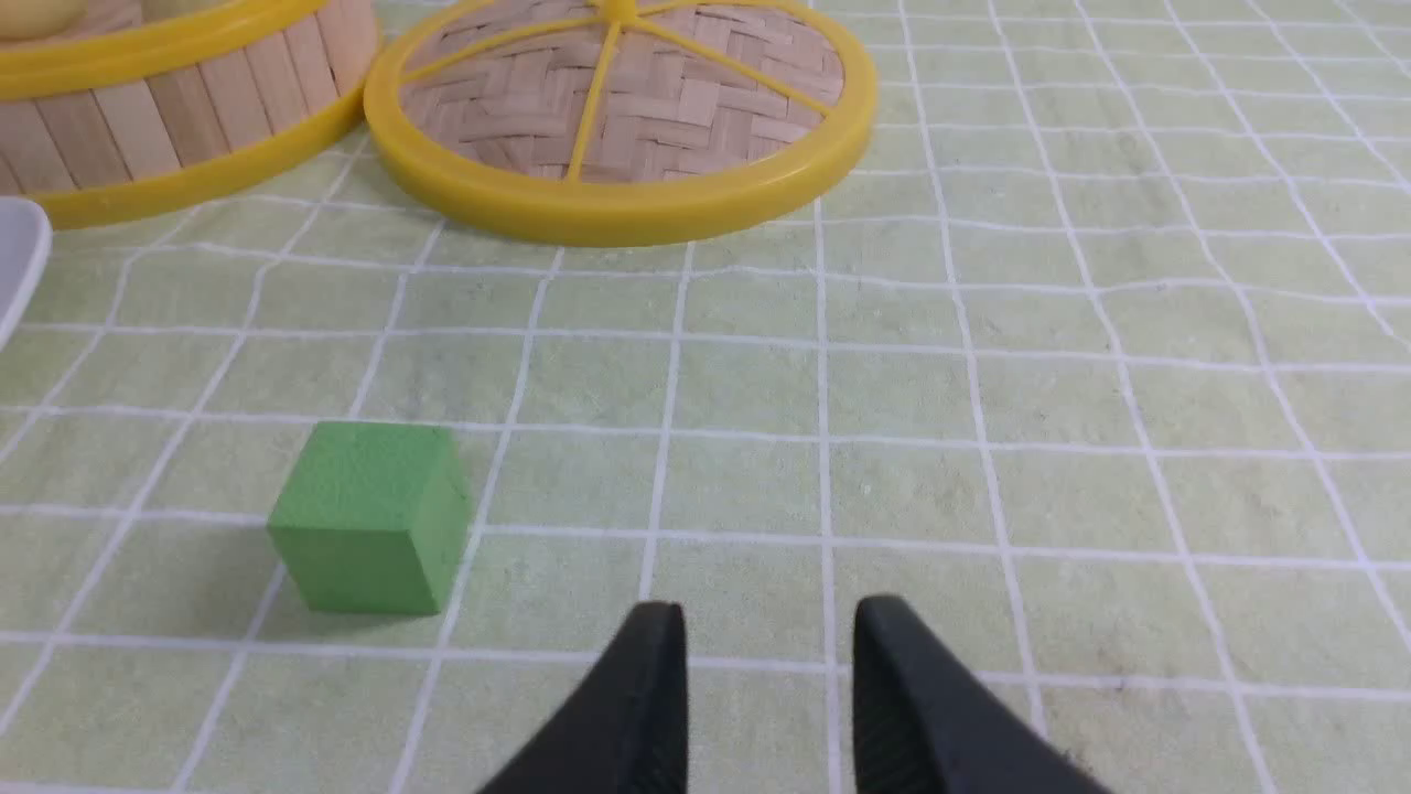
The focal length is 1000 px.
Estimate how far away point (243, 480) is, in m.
0.288
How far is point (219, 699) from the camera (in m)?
0.238
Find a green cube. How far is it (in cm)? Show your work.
Position in the image: (369, 516)
Opposite edges: (272, 514), (468, 521)
Size in pixels = √((468 - 272)² + (521 - 514)²) = 196 px
True size ≈ 4.9 cm
Distance from the camera = focal length × true size / size in pixels = 1000 × 4.9 / 196 = 25.0 cm
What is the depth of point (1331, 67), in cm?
47.9
